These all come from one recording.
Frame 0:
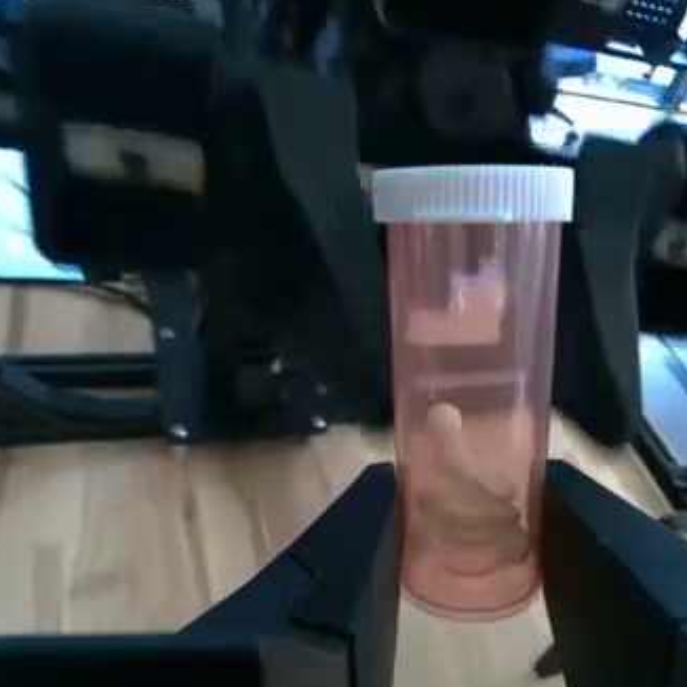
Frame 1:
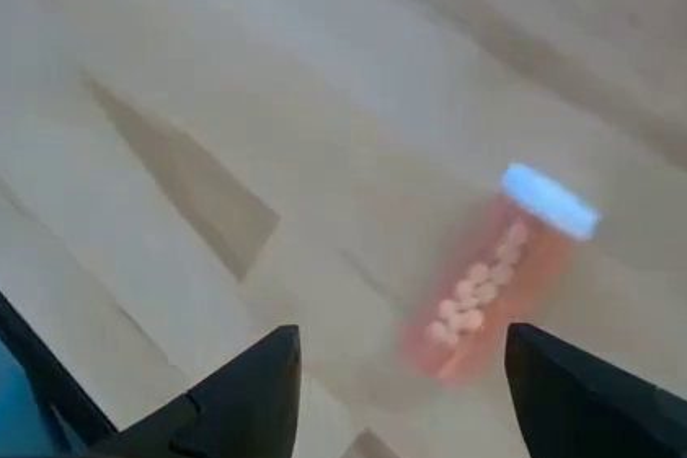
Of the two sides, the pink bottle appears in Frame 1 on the right.
